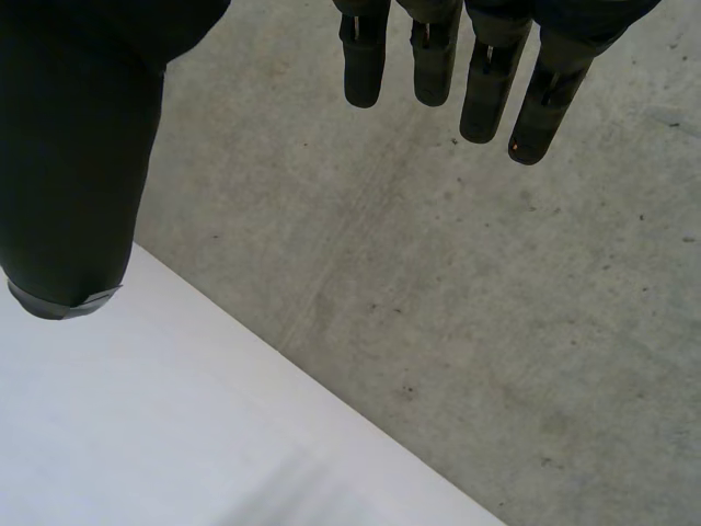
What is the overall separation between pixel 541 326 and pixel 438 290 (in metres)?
0.146

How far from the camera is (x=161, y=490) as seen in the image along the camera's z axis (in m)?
0.346

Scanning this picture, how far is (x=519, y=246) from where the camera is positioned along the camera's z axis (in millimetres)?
598

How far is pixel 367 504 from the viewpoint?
469 millimetres

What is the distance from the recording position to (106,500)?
1.030 feet

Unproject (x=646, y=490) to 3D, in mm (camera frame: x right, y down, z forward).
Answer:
(378, 291, 538)

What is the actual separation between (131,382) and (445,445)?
16.95 inches

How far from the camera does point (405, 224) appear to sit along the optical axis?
0.653m

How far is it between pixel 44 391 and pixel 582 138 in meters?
0.675

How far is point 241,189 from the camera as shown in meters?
0.753

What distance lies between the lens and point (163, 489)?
348 mm

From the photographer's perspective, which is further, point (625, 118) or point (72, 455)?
point (625, 118)

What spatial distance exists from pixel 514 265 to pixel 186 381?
0.451m

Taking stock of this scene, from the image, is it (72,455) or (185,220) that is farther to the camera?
(185,220)

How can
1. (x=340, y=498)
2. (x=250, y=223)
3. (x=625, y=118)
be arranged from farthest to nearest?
(x=250, y=223), (x=625, y=118), (x=340, y=498)

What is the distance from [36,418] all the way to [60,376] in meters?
0.061

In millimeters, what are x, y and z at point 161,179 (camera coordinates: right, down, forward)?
(-350, -152, 814)

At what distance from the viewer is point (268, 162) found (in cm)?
73.6

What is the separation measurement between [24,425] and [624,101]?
0.737 metres

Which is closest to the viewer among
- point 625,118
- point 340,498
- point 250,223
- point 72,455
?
point 72,455

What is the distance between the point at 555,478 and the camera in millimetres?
573

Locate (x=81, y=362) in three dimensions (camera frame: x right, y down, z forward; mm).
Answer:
(-269, 104, 434)

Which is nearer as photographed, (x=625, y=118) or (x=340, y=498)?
(x=340, y=498)
